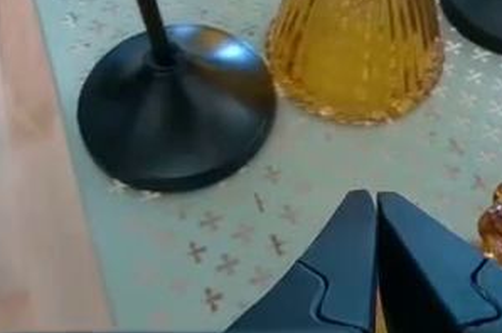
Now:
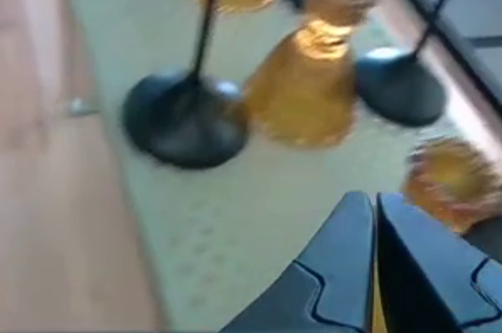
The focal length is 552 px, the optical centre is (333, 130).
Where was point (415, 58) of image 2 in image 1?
out of view
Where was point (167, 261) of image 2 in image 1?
out of view
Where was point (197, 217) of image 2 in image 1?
[197, 275]
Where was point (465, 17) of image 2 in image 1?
out of view
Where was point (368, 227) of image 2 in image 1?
on the gripper
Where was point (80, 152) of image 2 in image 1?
hidden
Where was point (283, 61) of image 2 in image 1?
out of view
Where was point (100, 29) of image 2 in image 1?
out of view
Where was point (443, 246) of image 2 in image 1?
on the gripper
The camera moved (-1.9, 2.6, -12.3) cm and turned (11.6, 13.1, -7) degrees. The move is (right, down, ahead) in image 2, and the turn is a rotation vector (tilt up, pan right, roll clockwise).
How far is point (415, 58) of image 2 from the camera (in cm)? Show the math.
Same point in image 1: out of view, so can't triangulate
Estimated depth ≈ 36.6 cm
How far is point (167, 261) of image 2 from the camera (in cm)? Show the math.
Same point in image 1: out of view, so can't triangulate
Estimated depth ≈ 24.6 cm
